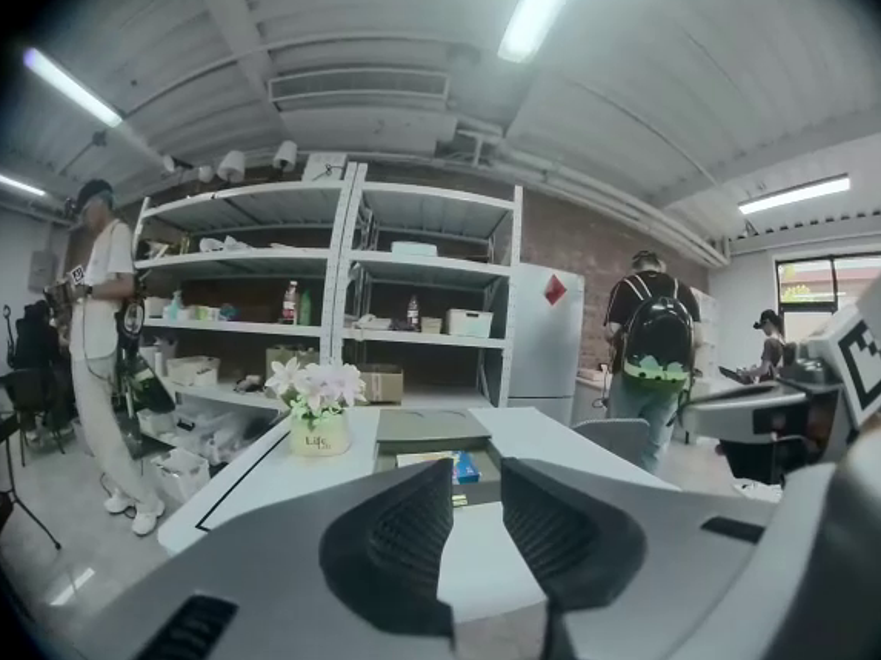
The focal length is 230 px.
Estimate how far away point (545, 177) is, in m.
1.701
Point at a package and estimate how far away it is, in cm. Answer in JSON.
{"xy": [385, 380], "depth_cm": 118.8}
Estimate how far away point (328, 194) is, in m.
1.114
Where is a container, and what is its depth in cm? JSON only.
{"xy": [460, 323], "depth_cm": 128.0}
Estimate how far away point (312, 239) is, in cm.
157.1
